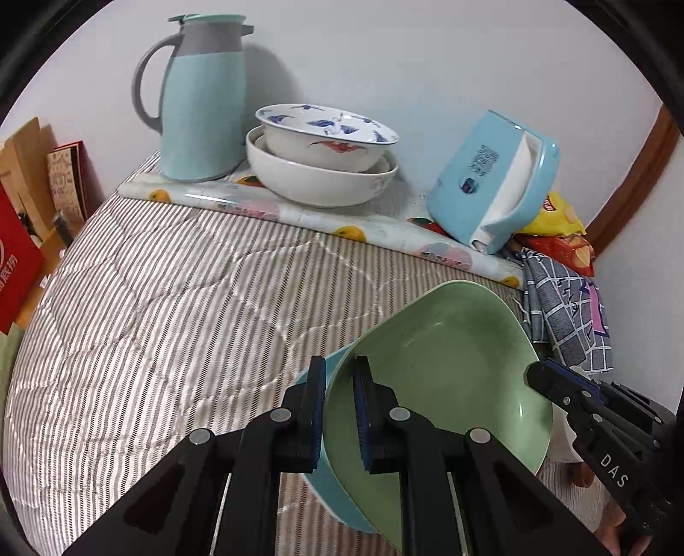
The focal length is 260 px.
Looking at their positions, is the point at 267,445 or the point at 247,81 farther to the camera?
the point at 247,81

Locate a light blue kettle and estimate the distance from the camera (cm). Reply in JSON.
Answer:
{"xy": [491, 179], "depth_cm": 26.9}

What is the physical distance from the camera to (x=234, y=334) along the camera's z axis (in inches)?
8.38

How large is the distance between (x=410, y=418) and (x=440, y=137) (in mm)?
442

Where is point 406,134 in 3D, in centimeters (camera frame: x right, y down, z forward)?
(11.3, -26.9, 36.4)

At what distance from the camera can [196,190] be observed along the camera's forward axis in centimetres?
26.7

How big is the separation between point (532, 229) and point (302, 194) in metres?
0.384

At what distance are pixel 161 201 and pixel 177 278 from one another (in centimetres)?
13.0

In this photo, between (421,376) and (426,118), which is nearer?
(421,376)

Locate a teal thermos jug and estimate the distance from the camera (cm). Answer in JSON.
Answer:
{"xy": [200, 98], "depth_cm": 21.1}

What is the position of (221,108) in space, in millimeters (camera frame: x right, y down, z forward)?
(-144, -232, 239)

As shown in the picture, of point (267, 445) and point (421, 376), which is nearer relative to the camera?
point (267, 445)

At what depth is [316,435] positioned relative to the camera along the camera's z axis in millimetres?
73

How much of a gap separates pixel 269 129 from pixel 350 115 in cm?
16.0

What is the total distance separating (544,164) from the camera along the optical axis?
19.4 centimetres

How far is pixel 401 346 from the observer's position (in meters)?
0.144

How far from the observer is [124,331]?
0.182 metres

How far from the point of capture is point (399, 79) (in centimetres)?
28.7

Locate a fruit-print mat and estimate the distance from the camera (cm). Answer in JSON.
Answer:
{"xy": [299, 209], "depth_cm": 28.3}

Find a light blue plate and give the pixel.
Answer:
[328, 483]

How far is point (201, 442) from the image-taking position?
0.202ft
